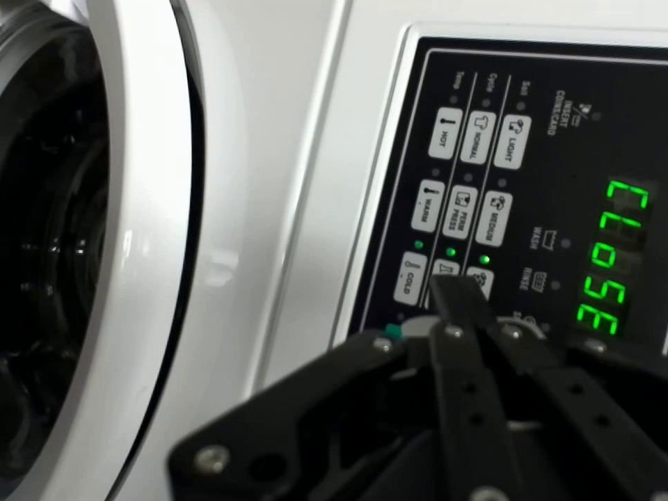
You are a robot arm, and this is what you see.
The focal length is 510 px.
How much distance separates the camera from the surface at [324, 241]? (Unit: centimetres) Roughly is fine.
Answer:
roughly 25 centimetres
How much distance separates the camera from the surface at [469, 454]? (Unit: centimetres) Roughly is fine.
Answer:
roughly 8 centimetres
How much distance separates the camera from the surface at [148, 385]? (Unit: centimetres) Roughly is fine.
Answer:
roughly 29 centimetres
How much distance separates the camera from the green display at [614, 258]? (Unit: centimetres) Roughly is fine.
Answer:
roughly 19 centimetres
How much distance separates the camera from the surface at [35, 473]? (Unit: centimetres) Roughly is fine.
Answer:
roughly 31 centimetres
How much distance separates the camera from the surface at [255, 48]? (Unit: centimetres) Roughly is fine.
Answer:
roughly 29 centimetres
